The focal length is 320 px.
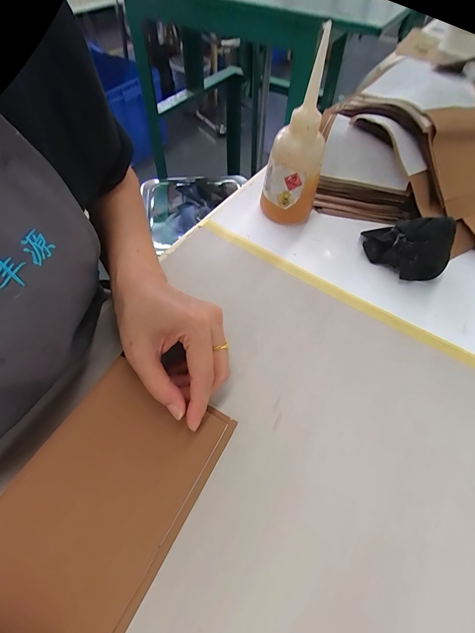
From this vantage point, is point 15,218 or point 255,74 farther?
point 255,74

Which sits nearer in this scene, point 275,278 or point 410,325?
point 410,325

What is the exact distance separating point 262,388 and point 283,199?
220 millimetres

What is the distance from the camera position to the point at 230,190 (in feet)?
2.885

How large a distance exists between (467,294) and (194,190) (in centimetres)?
69.2

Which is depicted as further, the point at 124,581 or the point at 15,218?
the point at 124,581

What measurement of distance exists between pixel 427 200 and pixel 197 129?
2358 millimetres

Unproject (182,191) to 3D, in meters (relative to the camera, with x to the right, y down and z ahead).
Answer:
(-0.150, -0.342, 0.865)

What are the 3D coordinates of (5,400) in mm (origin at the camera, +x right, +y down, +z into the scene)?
(-142, 51, 192)

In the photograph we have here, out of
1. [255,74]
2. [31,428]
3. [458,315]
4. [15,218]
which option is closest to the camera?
[15,218]

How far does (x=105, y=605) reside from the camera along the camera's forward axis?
197mm

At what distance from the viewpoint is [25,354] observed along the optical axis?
18.4 cm

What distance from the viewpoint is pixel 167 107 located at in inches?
35.81

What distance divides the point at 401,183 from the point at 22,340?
41.7cm

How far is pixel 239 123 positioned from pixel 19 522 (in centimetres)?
130.9

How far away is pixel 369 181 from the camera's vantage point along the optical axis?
403 mm

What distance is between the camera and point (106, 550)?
214 millimetres

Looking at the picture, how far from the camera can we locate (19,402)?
20.5 centimetres

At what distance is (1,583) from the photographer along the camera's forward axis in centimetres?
18.9

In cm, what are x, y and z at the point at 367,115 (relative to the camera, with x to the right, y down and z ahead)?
(16.5, -25.5, 40.0)

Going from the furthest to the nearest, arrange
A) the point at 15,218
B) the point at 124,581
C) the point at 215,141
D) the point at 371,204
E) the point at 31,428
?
the point at 215,141
the point at 371,204
the point at 31,428
the point at 124,581
the point at 15,218

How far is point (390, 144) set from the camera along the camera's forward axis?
15.00 inches

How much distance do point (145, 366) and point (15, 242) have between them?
0.113 m
